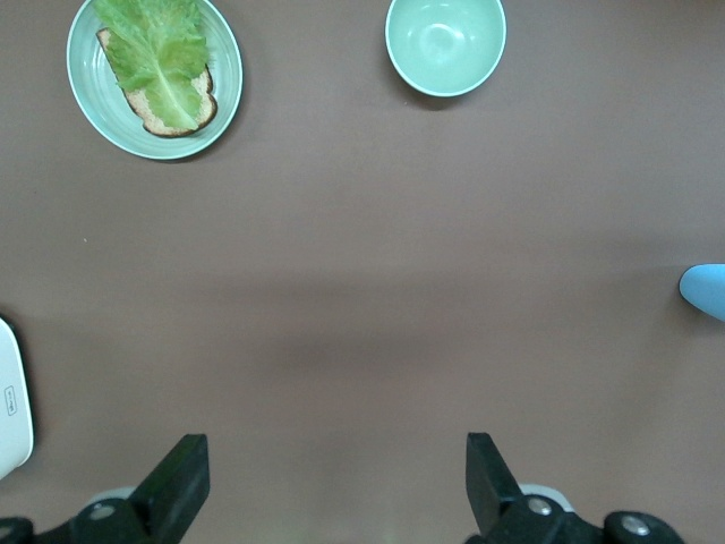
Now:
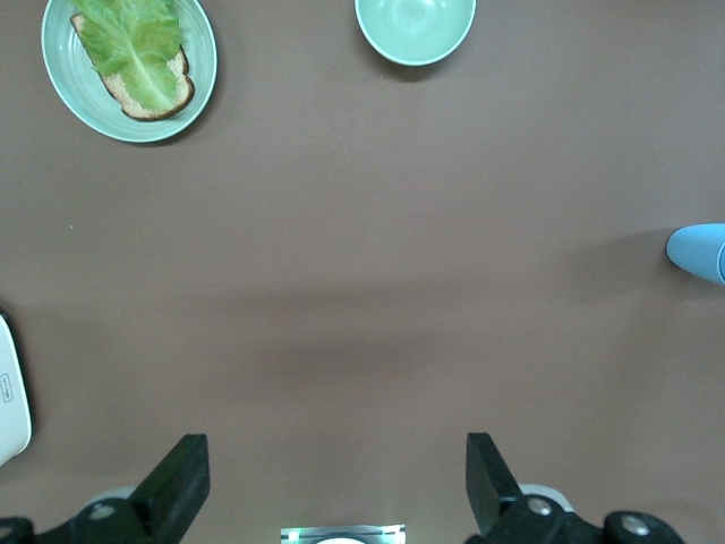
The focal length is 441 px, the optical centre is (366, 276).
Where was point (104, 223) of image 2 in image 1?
[119, 238]
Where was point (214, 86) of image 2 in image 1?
[238, 106]
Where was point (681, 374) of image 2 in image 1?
[688, 410]
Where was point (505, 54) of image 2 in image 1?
[530, 88]
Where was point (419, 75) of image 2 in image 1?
[443, 105]
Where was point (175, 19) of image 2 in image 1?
[202, 39]
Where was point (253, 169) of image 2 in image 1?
[272, 190]
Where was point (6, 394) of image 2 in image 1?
[10, 407]
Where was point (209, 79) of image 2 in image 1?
[232, 99]
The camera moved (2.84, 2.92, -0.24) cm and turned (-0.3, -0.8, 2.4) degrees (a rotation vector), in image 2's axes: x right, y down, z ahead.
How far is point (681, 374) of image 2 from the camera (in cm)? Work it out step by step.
Same point in image 1: (688, 410)
Lens distortion: small
With the camera's turn undone = (688, 410) rotated by (0.3, 0.8, -2.4) degrees = (702, 395)
Disparity in x = 702 - 681 = 21 px
Pixels from centre = 702 - 366 = 336 px
Depth = (focal length · move right - pixels from centre · move ahead) / disparity = (441 · 2.84 - 336 · (-0.24)) / 21 = (1252.44 - (-80.64)) / 21 = 1333.08 / 21 = 63.5 cm
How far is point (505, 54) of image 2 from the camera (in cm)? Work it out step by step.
Same point in image 1: (530, 88)
Lens distortion: small
With the camera's turn undone = (530, 88) rotated by (0.3, 0.8, -2.4) degrees = (529, 77)
Disparity in x = 529 - 505 = 24 px
Pixels from centre = 529 - 366 = 163 px
Depth = (focal length · move right - pixels from centre · move ahead) / disparity = (441 · 2.84 - 163 · (-0.24)) / 24 = (1252.44 - (-39.12)) / 24 = 1291.56 / 24 = 53.8 cm
